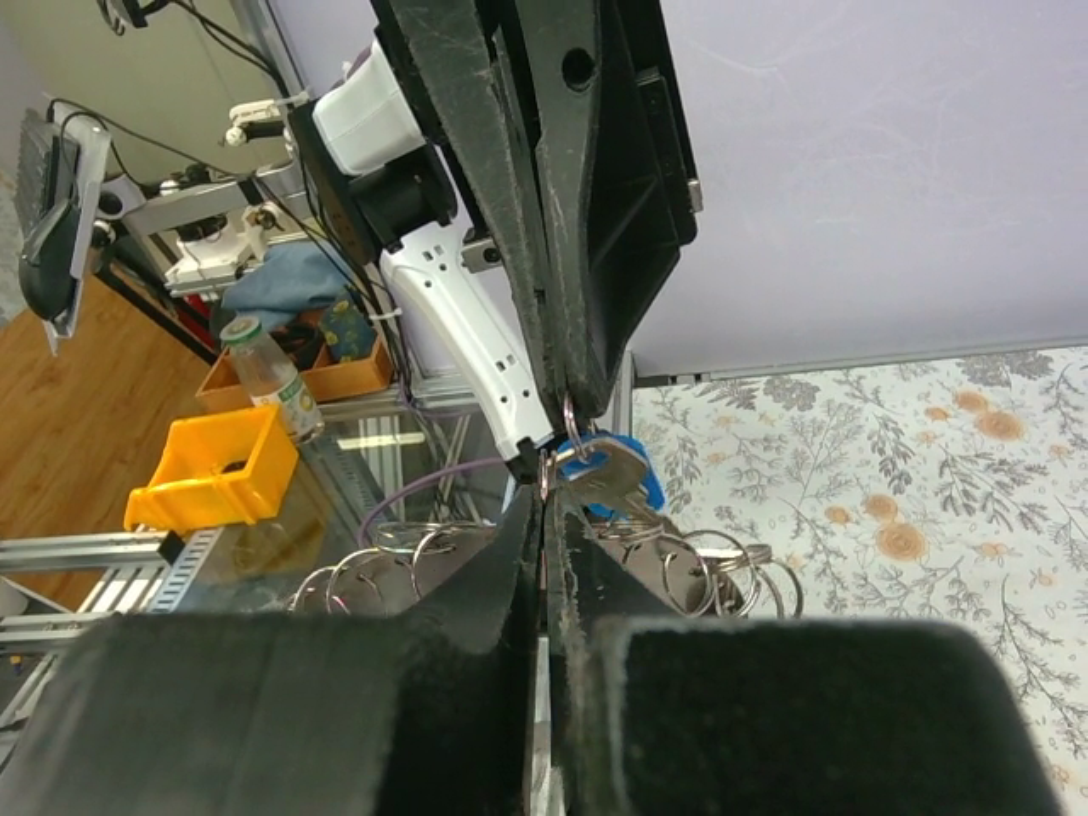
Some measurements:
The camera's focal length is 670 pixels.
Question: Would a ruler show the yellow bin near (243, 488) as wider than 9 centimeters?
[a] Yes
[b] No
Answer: [a]

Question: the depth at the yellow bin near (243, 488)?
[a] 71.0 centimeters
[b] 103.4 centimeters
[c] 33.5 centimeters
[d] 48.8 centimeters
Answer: [a]

